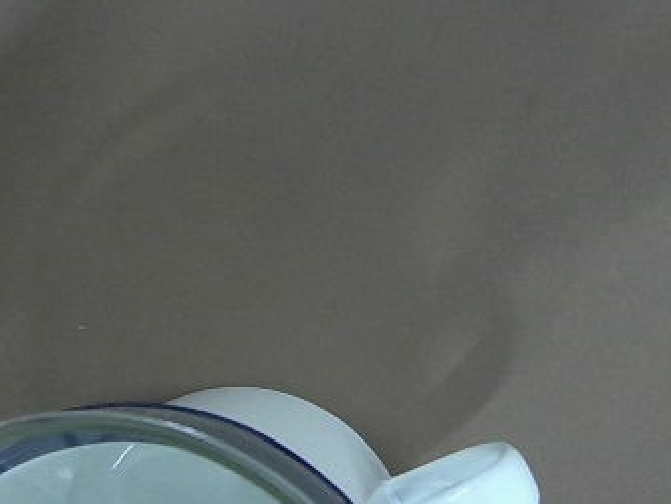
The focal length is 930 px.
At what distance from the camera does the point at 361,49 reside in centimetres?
26.9

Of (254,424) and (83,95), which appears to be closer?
(254,424)

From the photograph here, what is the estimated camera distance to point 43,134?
0.921 ft

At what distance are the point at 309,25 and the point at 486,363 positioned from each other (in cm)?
11.0

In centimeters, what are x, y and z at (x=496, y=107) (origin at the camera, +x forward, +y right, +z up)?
(26.3, 4.6, 4.1)

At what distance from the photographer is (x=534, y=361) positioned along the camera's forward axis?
25.9 cm

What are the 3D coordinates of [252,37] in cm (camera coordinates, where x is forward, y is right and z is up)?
(27.4, -2.4, 6.3)

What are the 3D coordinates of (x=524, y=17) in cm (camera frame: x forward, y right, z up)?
(26.4, 5.4, 6.7)

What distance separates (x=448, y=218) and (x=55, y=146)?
4.67 inches

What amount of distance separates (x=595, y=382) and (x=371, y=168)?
8.6 cm

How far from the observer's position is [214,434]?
186 mm

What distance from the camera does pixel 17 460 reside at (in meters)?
0.193

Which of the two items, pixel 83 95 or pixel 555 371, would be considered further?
pixel 83 95

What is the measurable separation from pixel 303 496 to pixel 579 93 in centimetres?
14.5

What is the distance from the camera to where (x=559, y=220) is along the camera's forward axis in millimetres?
260

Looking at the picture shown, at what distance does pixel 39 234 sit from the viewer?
28.0 centimetres

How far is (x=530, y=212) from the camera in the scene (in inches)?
10.27

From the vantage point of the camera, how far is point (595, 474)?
256 mm

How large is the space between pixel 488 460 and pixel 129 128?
0.478 feet

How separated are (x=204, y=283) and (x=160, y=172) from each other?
3.5 centimetres
